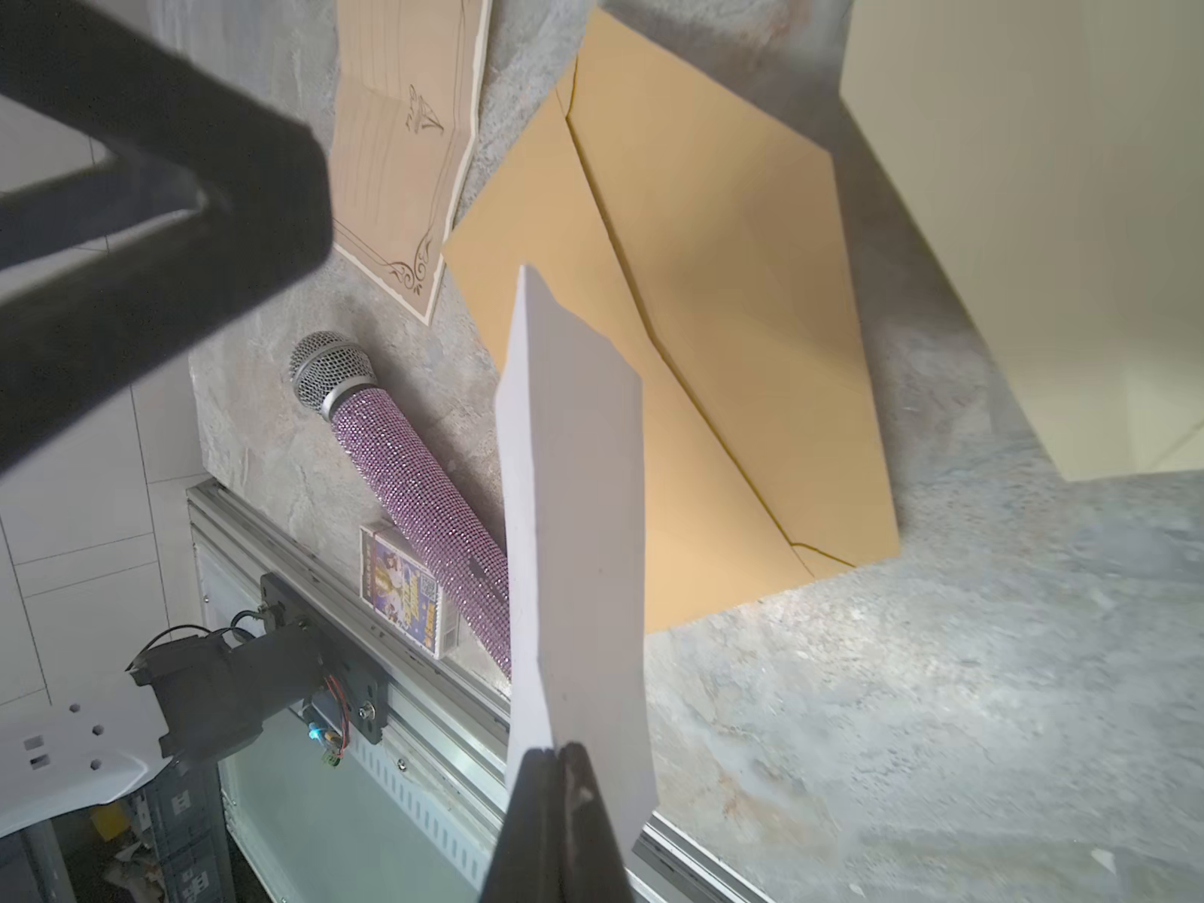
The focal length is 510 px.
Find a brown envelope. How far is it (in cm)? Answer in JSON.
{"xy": [666, 205], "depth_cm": 20.4}
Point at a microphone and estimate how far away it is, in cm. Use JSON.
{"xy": [329, 368], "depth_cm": 31.1}
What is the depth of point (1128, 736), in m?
0.151
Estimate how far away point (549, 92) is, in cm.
22.6
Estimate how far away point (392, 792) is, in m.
0.444
